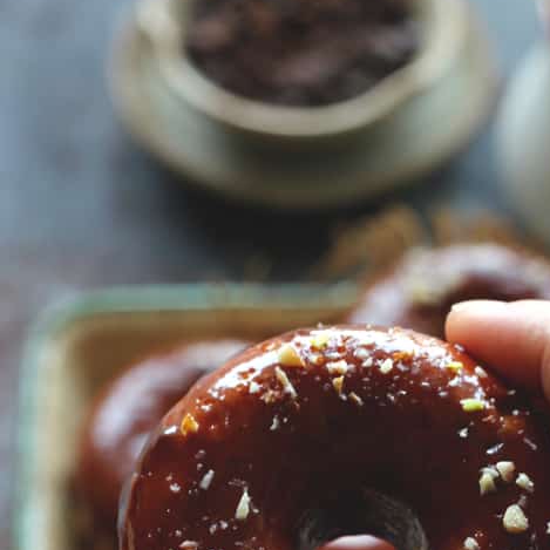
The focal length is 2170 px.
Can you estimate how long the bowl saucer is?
approximately 110 mm
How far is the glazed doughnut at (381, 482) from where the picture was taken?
approximately 407 mm
